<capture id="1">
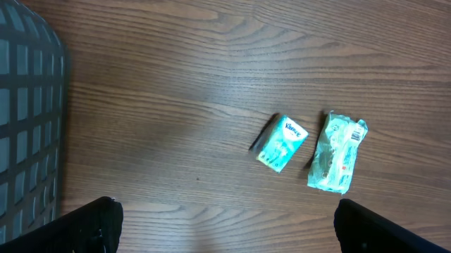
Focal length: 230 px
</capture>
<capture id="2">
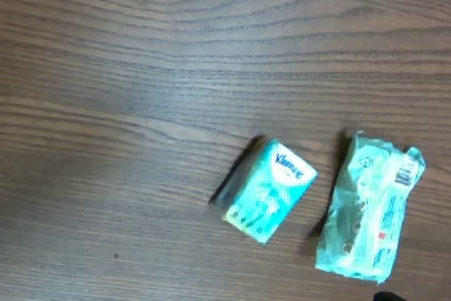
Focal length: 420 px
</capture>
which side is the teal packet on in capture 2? right
